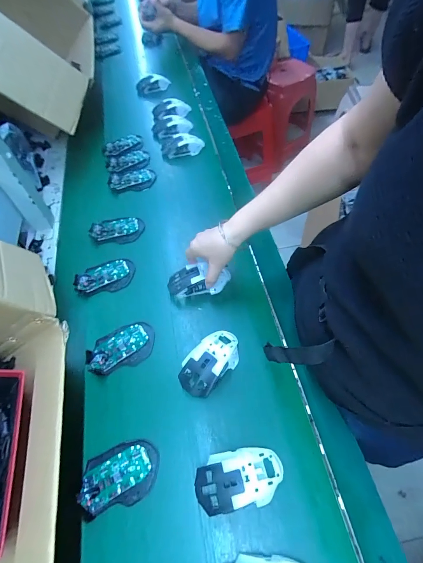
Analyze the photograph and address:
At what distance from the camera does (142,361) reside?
507mm

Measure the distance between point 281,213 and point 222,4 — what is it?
0.972 meters

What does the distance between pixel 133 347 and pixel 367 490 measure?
1.290ft

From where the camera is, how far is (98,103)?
3.088 ft

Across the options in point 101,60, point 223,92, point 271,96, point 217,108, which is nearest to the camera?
point 217,108

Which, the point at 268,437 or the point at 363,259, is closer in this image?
the point at 363,259

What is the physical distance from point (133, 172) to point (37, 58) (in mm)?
303

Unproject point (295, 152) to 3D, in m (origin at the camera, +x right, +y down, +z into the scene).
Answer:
(0.537, -0.822, 1.916)

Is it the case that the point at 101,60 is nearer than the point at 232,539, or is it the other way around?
the point at 232,539

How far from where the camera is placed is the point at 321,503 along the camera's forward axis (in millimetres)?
390

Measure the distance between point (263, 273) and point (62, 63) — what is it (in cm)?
68.4

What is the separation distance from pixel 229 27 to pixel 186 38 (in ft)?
0.631

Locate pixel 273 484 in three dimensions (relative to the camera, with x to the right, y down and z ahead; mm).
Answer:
(79, 262, 387)

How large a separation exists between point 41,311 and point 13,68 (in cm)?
55.7

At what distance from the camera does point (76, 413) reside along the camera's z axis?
48.4cm

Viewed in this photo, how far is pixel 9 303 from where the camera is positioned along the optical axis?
14.75 inches

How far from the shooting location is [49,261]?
0.630m

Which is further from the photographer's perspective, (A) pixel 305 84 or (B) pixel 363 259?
(A) pixel 305 84

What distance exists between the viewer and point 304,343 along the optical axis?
421 mm

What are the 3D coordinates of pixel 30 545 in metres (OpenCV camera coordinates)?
(-0.259, 0.378, 0.429)

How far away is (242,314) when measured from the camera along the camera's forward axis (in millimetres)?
546

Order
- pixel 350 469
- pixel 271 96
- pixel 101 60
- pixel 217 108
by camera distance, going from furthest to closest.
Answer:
pixel 271 96 → pixel 101 60 → pixel 217 108 → pixel 350 469

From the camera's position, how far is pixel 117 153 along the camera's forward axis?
80.0cm
